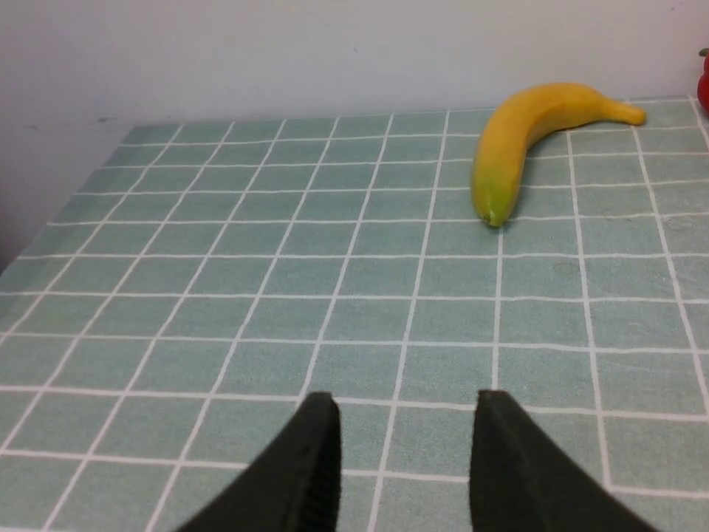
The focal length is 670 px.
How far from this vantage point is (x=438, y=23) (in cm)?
50.4

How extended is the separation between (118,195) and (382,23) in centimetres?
23.7

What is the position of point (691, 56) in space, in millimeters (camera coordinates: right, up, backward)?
(251, 156, -489)

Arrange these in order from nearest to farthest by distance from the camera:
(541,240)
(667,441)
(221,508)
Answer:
(221,508), (667,441), (541,240)

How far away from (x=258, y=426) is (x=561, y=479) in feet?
0.807

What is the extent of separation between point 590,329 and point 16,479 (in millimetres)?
280

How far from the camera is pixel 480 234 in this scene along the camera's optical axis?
40.9 cm

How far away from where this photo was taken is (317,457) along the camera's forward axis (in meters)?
0.090

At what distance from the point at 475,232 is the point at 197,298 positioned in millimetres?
172

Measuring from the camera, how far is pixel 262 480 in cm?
8.4

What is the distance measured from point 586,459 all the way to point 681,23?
355 mm

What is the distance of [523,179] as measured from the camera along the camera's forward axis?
450 mm

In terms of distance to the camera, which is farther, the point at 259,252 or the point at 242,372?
the point at 259,252

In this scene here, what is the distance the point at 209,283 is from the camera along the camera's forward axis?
40.8cm

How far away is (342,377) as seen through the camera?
33.1cm

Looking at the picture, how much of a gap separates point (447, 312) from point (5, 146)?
48.8 cm

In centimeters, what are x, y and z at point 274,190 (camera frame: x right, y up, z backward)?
(-5.7, 5.5, -48.5)

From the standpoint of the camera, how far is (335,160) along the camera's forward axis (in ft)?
1.667

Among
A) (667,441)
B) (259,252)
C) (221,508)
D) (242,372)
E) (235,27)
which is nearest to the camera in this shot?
(221,508)

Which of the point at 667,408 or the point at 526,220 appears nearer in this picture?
the point at 667,408

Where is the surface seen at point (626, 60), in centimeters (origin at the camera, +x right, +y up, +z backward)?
(20.6, 15.6, -50.0)

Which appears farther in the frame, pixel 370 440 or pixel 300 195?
pixel 300 195

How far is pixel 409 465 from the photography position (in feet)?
0.932
